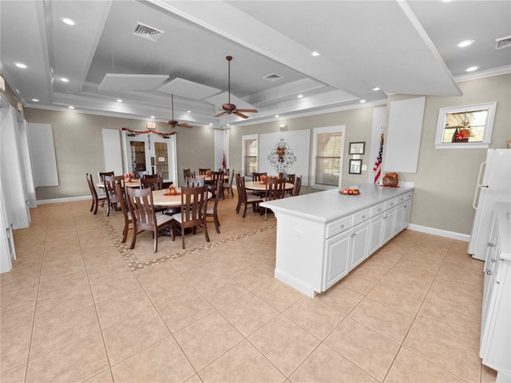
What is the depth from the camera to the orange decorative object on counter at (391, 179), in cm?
412.1
